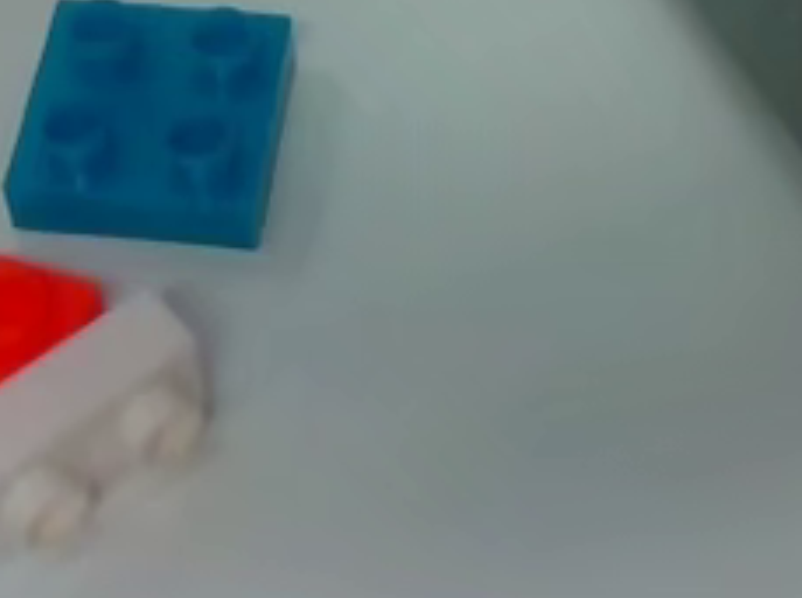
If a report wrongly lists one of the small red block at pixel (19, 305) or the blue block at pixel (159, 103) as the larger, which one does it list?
The small red block
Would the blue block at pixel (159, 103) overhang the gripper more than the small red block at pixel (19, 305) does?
Yes
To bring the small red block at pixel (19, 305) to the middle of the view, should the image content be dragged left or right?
Right
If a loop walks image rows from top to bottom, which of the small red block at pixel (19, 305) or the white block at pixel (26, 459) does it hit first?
The small red block
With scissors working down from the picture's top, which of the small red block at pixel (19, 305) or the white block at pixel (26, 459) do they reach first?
The small red block
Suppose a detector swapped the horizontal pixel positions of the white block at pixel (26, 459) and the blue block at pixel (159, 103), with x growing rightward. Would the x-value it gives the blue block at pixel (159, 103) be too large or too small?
Too small
